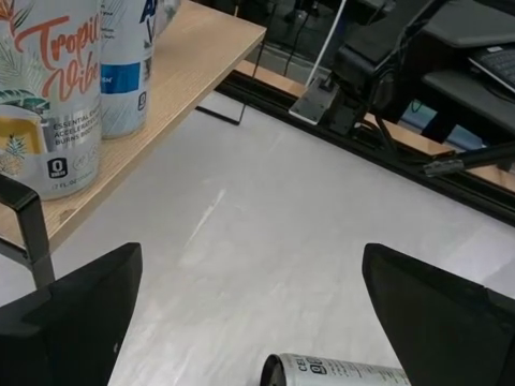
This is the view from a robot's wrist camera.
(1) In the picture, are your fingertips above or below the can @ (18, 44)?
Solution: In the picture, the fingertips are below the can @ (18, 44).
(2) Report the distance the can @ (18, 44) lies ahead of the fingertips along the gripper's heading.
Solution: In the gripper's forward direction, the gap from the tips to the can @ (18, 44) measures 2.6 cm.
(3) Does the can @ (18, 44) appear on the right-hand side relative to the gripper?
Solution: No
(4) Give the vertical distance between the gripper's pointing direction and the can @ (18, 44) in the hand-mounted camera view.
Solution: Measured in the wrist cam image, the can @ (18, 44)'s vertical distance from the end effector's aim line is 6.4 cm up.
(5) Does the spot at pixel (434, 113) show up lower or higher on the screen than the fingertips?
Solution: In the shot, the spot at pixel (434, 113) appears higher than the fingertips.
